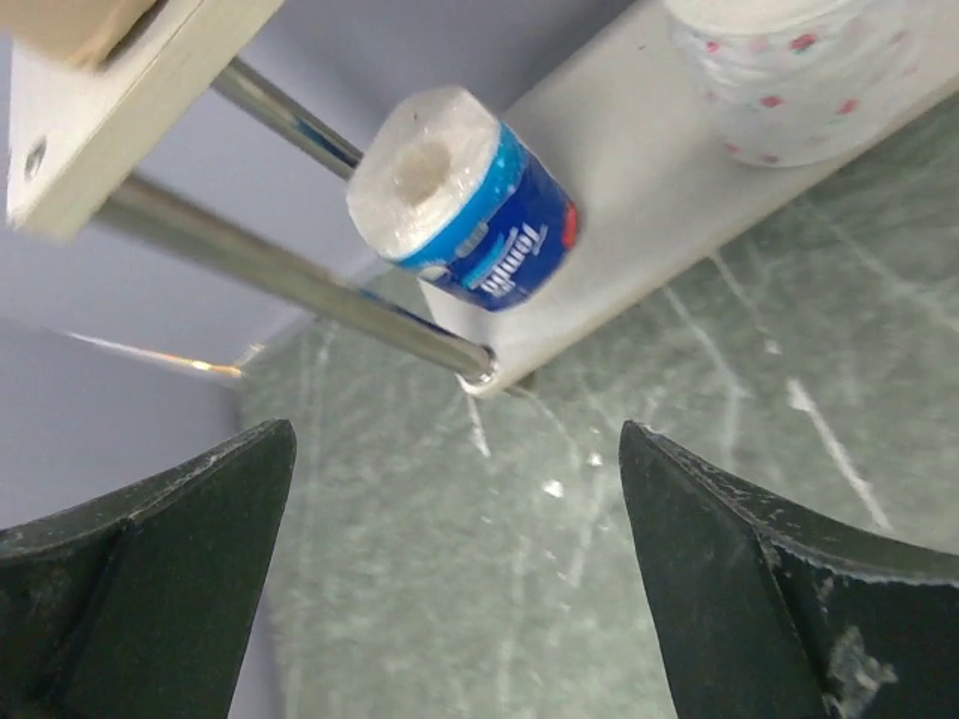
Right now, the blue-wrapped paper towel roll is 20.7 cm from the gripper tips.
